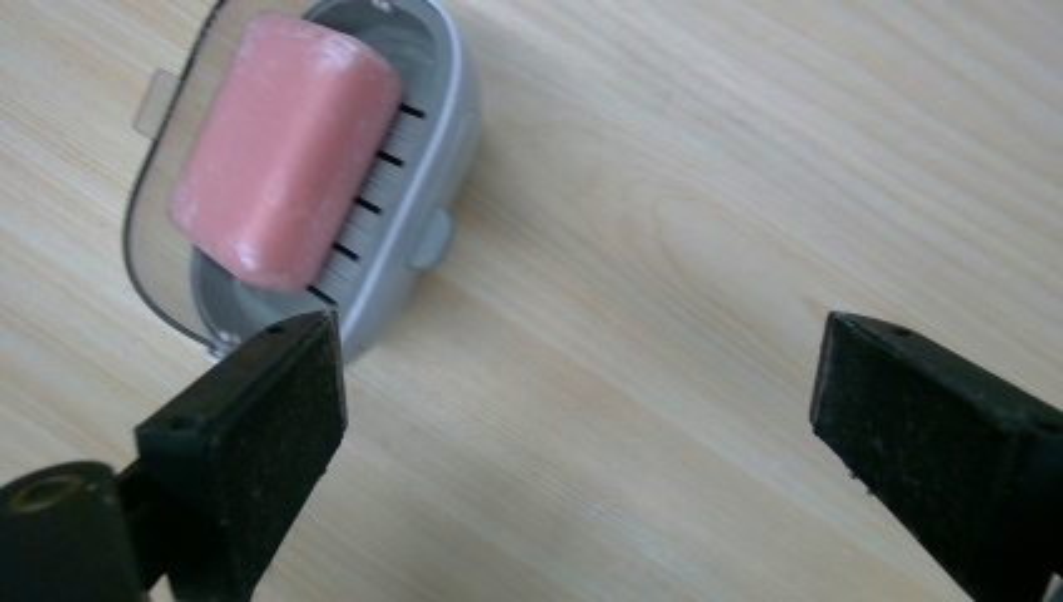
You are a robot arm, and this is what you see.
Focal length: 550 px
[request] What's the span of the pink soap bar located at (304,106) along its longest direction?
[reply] Roughly 7.7 cm.
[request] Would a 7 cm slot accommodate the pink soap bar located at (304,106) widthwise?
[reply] yes
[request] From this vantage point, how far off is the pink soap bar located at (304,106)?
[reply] Looks like 15.9 cm.
